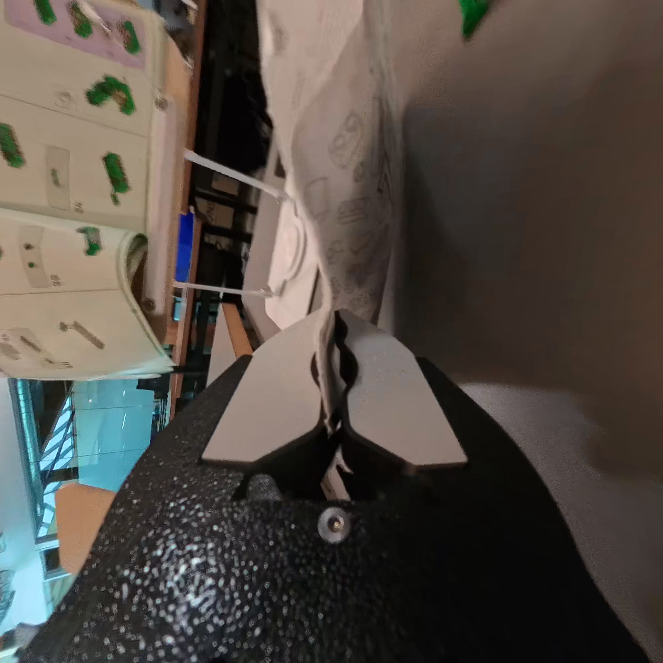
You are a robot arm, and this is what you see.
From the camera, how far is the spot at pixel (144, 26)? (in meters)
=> About 0.253m from the camera.
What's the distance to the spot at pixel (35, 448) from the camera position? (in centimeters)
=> The depth is 400.3cm.
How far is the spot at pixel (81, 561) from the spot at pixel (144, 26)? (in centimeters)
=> approx 101.1cm
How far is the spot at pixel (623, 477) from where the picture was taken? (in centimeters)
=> About 10.3cm.
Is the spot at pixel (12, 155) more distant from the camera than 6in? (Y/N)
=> Y
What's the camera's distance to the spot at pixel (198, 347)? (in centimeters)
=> Its depth is about 191.2cm.
